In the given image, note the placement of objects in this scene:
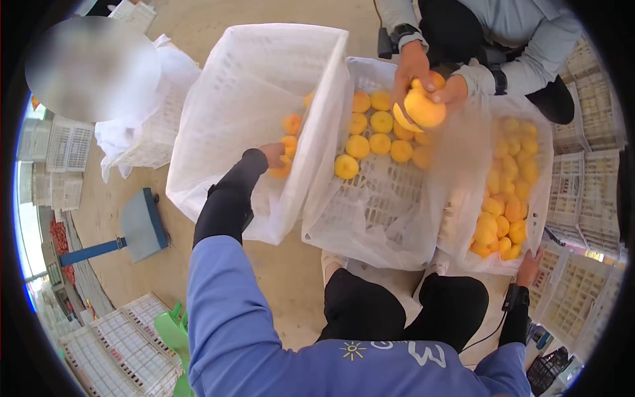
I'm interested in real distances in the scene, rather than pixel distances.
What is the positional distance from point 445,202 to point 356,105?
0.399 metres

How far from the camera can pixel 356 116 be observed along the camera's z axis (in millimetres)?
600

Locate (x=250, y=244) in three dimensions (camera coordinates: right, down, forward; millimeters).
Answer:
(-274, 178, 711)

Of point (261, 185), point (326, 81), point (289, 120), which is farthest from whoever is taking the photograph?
point (289, 120)

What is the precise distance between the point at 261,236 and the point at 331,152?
10.96 inches

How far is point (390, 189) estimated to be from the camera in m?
0.631

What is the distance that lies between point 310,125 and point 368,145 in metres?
0.283

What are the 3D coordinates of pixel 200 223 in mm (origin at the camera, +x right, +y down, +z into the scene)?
(-188, 41, 269)

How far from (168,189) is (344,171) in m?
0.508

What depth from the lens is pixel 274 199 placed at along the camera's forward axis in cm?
48.8

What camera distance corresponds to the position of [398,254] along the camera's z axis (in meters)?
0.495

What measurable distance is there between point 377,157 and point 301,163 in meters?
0.330

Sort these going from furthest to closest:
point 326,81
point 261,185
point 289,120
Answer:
point 289,120
point 261,185
point 326,81

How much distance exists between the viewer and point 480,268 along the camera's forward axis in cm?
34.7

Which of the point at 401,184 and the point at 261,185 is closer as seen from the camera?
the point at 261,185

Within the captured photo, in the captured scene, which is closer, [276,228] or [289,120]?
[276,228]

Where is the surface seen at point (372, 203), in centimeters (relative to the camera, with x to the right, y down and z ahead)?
(15.7, 2.4, 63.7)

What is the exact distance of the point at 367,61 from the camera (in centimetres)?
45.3

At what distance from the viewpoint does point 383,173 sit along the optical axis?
629 mm

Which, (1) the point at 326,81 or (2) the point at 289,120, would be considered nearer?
(1) the point at 326,81

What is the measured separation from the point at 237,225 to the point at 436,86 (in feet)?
1.246

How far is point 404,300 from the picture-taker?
654mm

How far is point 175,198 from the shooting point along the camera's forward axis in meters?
0.405
